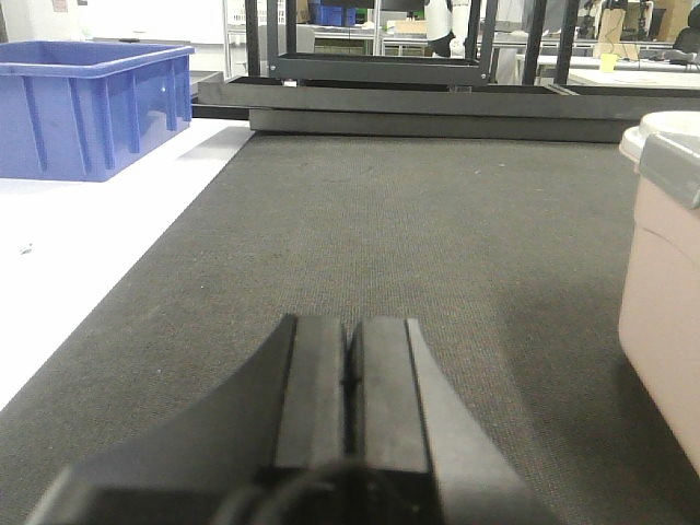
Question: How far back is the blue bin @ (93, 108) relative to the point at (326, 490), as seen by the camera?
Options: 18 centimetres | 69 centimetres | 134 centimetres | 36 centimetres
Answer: 69 centimetres

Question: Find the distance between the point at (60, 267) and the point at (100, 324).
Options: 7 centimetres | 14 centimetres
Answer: 14 centimetres

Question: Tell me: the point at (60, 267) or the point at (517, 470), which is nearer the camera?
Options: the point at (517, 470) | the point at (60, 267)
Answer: the point at (517, 470)

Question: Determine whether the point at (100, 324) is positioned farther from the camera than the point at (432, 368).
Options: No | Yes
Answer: Yes

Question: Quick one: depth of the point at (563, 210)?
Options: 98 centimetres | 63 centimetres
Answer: 63 centimetres

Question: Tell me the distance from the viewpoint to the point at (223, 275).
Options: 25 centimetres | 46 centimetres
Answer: 46 centimetres

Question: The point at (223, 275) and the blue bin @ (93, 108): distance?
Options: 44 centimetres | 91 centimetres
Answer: 44 centimetres

